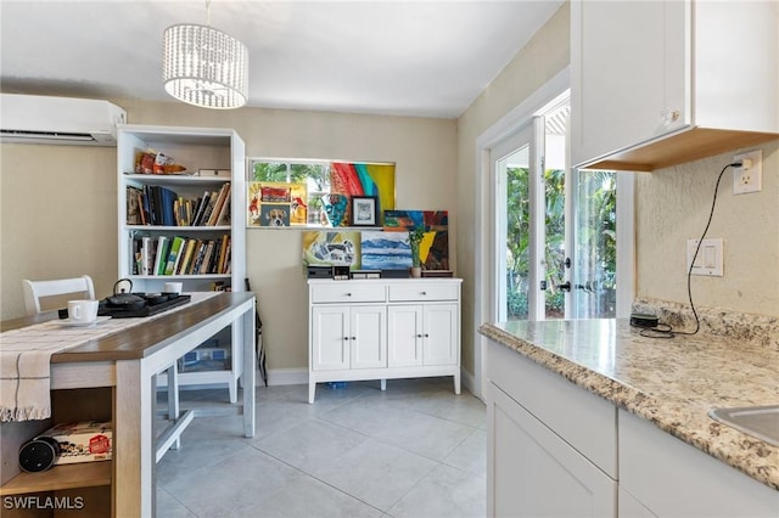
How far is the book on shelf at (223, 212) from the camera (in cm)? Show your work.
Opposite edges: (228, 195), (227, 224)
Actual size ≈ 22.8 cm
Apparent size = √((228 - 227)² + (224 - 195)²) = 29 px
Focal length ≈ 370 px
Distance = focal length × actual size / apparent size = 370 × 22.8 / 29 = 290.9 cm
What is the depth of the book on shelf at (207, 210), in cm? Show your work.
Opposite edges: (212, 192), (199, 225)
Actual size ≈ 27.8 cm
Apparent size = √((212 - 199)² + (225 - 192)²) = 35 px
Distance = focal length × actual size / apparent size = 370 × 27.8 / 35 = 293.9 cm
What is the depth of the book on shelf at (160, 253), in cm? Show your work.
Opposite edges: (164, 236), (157, 275)
Actual size ≈ 30.1 cm
Apparent size = √((164 - 157)² + (275 - 236)²) = 40 px
Distance = focal length × actual size / apparent size = 370 × 30.1 / 40 = 278.4 cm
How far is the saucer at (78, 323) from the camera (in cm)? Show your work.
Opposite edges: (54, 322), (111, 318)
Actual size ≈ 20.7 cm
Apparent size = √((111 - 54)² + (322 - 318)²) = 57 px
Distance = focal length × actual size / apparent size = 370 × 20.7 / 57 = 134.4 cm
